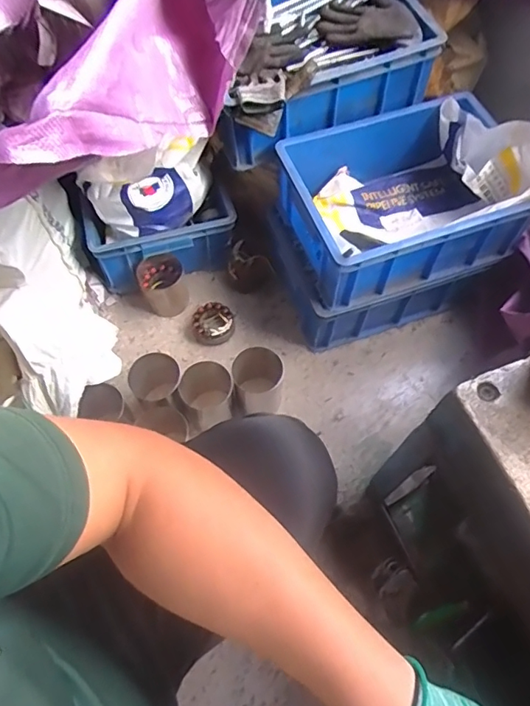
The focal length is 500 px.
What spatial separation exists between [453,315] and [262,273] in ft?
1.367

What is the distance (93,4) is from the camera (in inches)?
23.96

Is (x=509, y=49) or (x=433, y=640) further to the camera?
(x=509, y=49)

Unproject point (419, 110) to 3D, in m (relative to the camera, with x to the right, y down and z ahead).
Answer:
(0.289, -0.453, 0.960)

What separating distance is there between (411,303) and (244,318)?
1.200 feet

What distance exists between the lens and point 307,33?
3.183ft

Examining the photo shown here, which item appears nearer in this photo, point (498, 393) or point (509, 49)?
point (498, 393)

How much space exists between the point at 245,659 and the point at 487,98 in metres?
1.365

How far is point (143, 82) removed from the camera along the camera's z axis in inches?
23.19

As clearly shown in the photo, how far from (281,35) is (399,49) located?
23.7 centimetres

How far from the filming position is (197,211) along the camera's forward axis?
101.7 cm

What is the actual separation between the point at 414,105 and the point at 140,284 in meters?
0.634

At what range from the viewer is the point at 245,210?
3.337 feet

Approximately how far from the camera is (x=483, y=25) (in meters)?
1.163

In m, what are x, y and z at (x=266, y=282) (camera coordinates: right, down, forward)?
(0.003, -0.149, 1.073)

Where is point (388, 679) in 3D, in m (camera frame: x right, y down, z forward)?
(0.086, 0.226, 0.336)

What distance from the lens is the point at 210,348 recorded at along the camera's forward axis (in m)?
1.038

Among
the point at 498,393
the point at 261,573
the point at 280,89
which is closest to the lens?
the point at 261,573

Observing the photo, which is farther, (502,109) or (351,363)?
(502,109)

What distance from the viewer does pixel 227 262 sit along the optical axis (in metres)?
1.100

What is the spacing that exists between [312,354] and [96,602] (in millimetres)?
686

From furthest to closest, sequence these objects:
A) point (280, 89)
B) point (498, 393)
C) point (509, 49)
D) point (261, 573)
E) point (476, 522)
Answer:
point (509, 49) > point (280, 89) > point (476, 522) > point (498, 393) > point (261, 573)

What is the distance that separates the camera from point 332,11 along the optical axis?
94.0 cm
